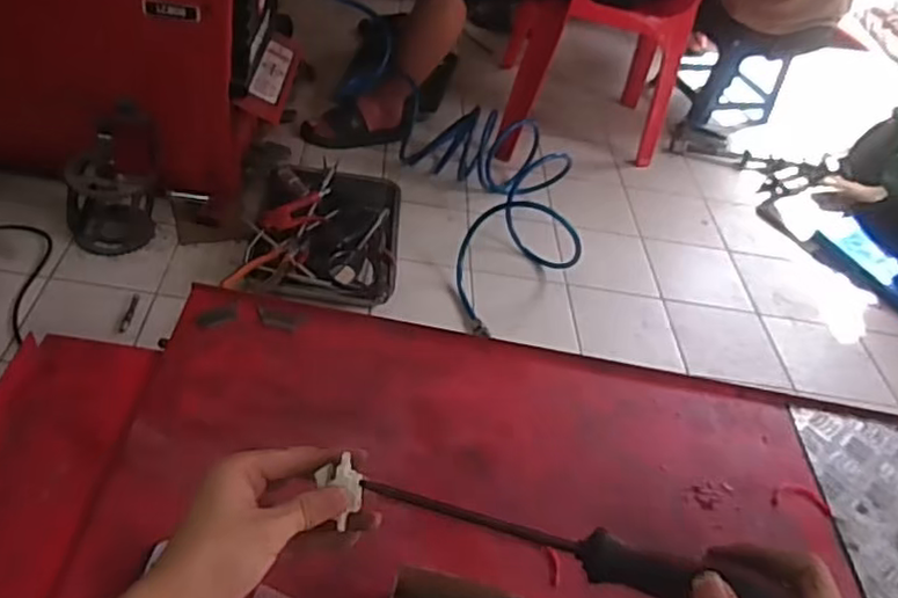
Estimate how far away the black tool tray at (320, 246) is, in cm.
143.8
